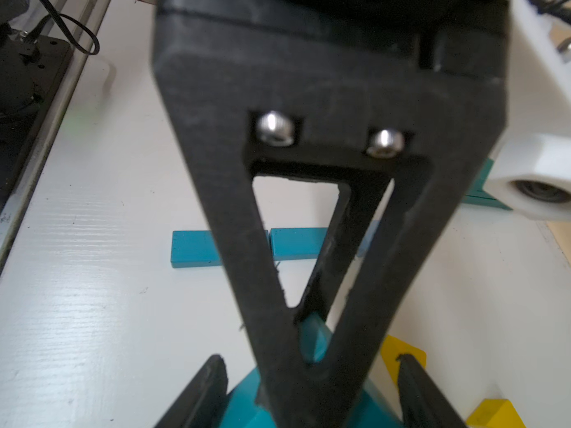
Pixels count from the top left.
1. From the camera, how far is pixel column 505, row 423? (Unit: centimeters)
Approximately 25.0 centimeters.
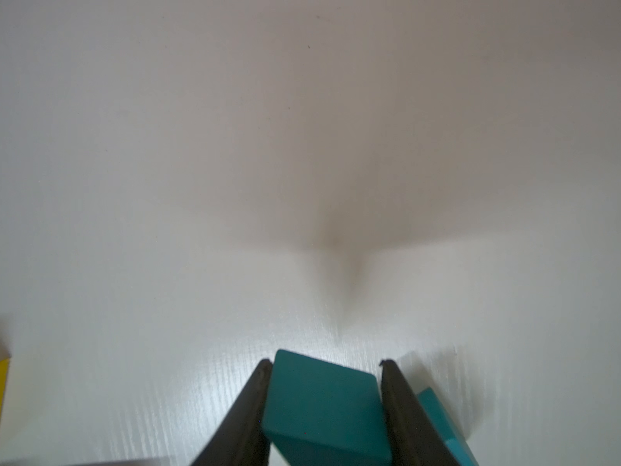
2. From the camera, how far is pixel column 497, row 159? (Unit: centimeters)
Approximately 13.4 centimeters.
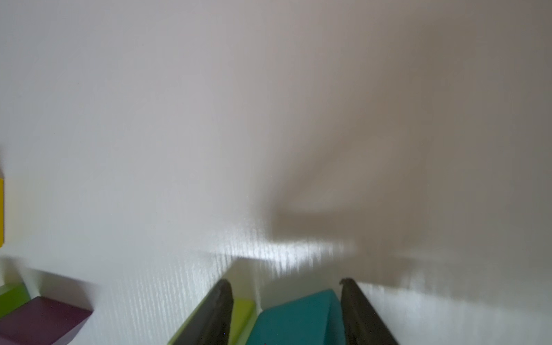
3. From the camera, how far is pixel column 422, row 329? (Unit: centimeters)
Approximately 10.4 centimeters.
